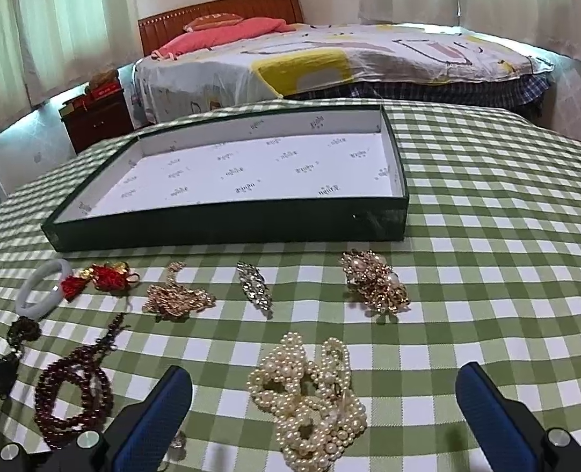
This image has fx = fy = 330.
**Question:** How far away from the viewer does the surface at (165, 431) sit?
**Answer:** That's 8.3cm.

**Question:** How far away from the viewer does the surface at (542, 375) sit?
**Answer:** That's 11.7cm.

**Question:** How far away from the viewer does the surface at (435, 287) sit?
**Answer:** That's 17.6cm.

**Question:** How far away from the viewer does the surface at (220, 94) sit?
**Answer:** That's 71.7cm.

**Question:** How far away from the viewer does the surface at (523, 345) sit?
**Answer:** That's 13.4cm.

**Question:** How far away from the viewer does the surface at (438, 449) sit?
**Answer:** That's 10.5cm.

